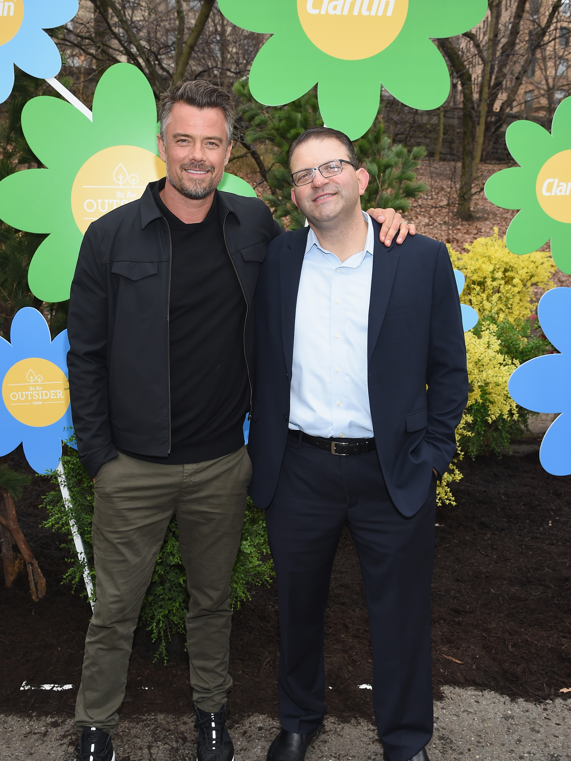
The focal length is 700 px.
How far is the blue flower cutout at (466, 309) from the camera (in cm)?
325.8
